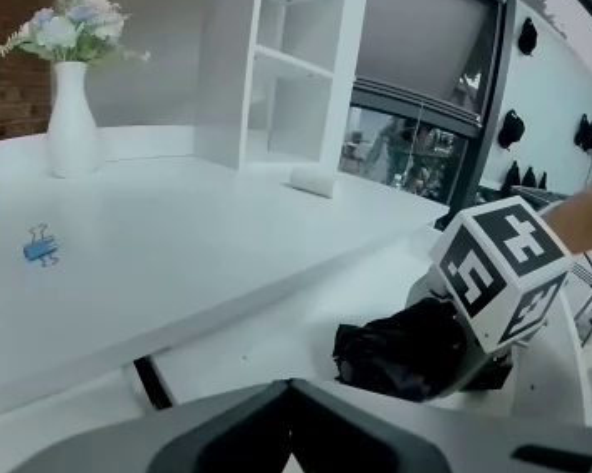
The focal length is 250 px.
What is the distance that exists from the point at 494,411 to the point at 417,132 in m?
1.454

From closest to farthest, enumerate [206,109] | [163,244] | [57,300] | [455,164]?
[57,300]
[163,244]
[206,109]
[455,164]

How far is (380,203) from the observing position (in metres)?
0.430

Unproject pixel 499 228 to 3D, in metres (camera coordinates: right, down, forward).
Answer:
(0.136, -0.007, 0.145)

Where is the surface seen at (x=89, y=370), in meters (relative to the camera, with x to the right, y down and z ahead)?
(-0.100, 0.064, 0.092)

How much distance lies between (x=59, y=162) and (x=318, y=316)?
1.653ft

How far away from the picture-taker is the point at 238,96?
471mm

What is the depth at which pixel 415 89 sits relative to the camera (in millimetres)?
1190

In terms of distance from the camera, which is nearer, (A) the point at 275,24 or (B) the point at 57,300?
(B) the point at 57,300

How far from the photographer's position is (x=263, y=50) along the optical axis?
0.438m

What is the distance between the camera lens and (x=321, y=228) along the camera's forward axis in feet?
0.908

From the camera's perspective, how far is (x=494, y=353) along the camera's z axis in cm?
16.6

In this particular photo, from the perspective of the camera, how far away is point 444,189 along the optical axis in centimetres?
149.2

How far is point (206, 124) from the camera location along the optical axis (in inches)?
22.38

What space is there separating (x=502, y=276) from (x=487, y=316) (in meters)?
0.033

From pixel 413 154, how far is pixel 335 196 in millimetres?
1244

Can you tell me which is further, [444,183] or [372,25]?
[444,183]
